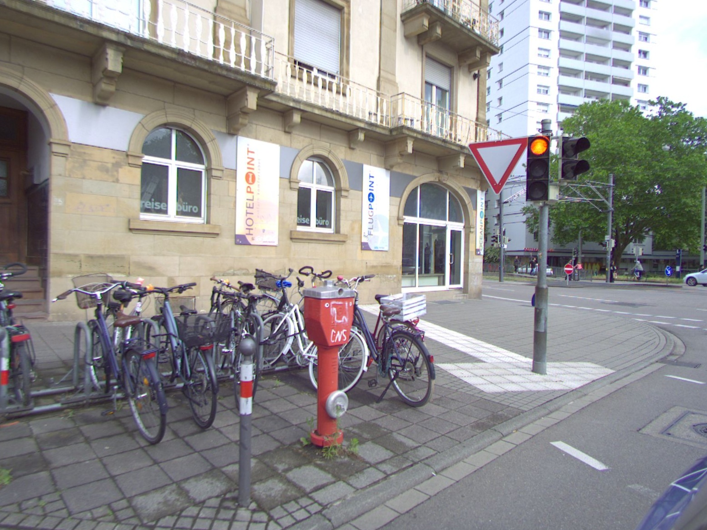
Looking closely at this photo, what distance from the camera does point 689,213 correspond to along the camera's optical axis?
50130 mm

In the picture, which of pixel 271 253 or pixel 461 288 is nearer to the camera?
pixel 271 253

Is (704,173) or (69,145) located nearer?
(69,145)

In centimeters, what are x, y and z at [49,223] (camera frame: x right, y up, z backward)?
(-490, 65, -697)

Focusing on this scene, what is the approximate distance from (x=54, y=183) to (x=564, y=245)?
248 feet

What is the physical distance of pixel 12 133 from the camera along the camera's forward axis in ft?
28.8

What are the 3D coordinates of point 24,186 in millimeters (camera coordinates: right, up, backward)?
(-6801, 1562, -8879)

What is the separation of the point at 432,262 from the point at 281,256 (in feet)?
34.4

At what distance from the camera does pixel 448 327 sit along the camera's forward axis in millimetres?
9166

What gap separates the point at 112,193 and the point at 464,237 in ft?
38.4

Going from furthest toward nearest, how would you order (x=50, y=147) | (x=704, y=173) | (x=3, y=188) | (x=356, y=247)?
(x=704, y=173)
(x=356, y=247)
(x=3, y=188)
(x=50, y=147)

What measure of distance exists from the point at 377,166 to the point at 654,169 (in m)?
54.5

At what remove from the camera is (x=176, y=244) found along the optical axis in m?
8.45

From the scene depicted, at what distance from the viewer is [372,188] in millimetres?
12324

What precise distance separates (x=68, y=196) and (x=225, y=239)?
117 inches

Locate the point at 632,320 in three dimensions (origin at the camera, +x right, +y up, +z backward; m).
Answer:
(6.86, -1.31, -11.69)

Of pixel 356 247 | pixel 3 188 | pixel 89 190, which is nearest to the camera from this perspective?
pixel 89 190

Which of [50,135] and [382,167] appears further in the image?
[382,167]

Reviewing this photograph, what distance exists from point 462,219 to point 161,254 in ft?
35.6

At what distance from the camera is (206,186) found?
358 inches

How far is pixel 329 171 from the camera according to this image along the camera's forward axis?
38.2ft

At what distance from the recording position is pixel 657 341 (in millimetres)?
9029

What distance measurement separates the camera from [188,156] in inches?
399
